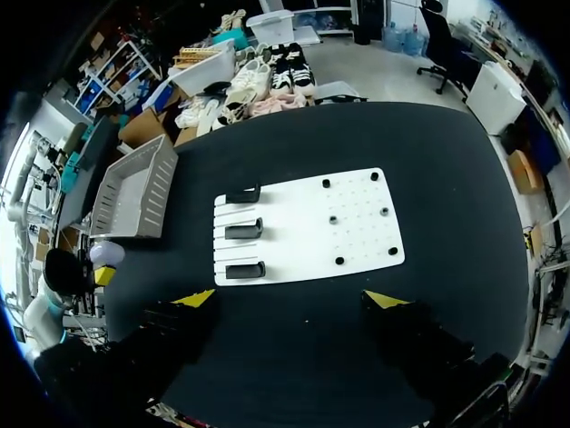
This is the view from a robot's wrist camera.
- Of the black stands at [244, 231] and the grey box at [132, 185], which sits deeper in the scene?
A) the black stands
B) the grey box
- B)
- Which object has the greater depth, point [152, 210] or the white board at [309, 227]?
A) point [152, 210]
B) the white board at [309, 227]
- A)
- I'm trying to figure out if point [222, 170] or point [236, 230] is closer to the camera. Which?
A) point [222, 170]
B) point [236, 230]
- B)
- Estimate how far from the lens point [245, 144] is.
A) 62.6 cm
B) 38.0 cm
C) 103.3 cm
D) 170.5 cm
- B)
